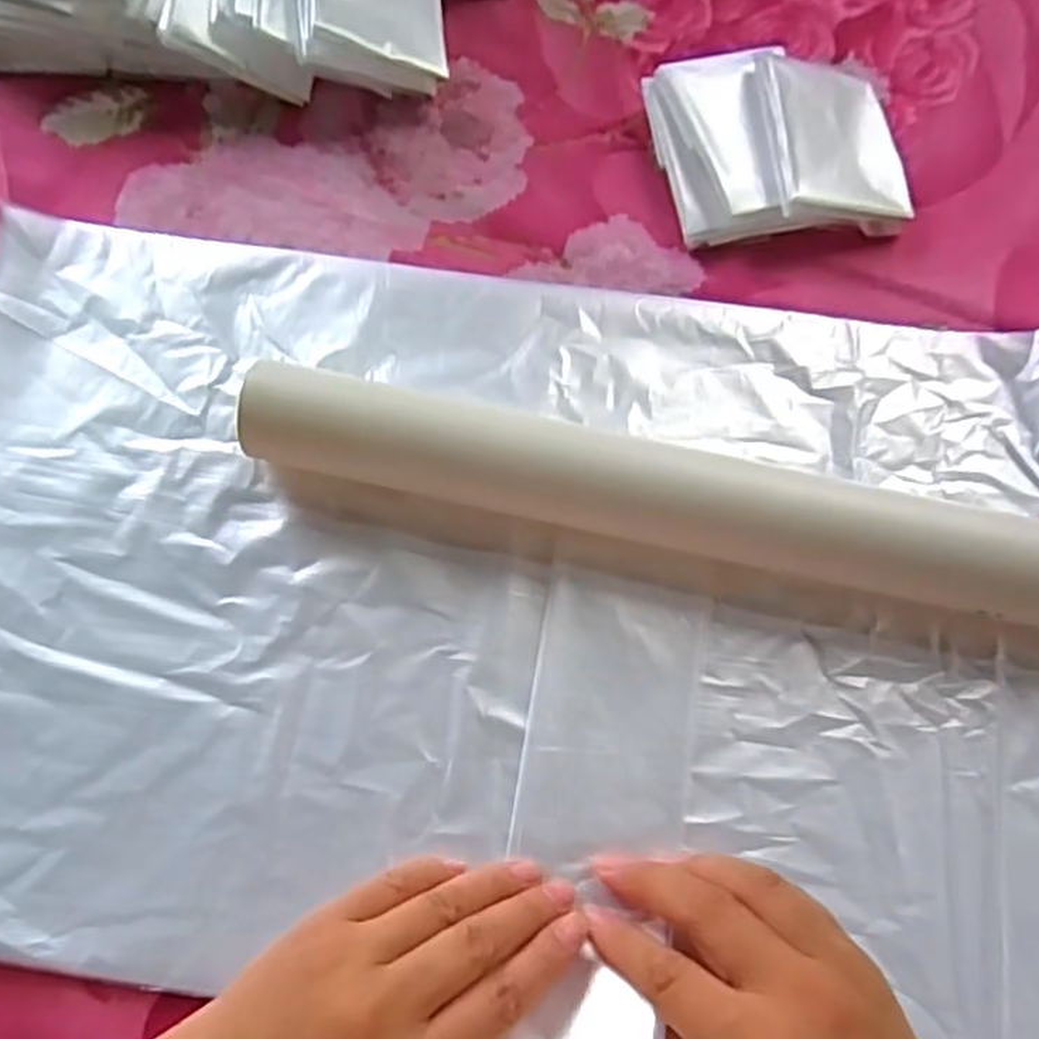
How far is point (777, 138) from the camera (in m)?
0.36
